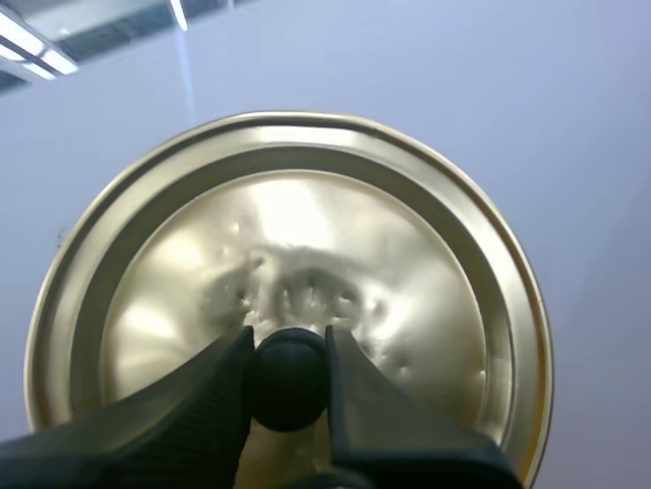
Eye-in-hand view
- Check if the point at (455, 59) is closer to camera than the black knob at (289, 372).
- No.
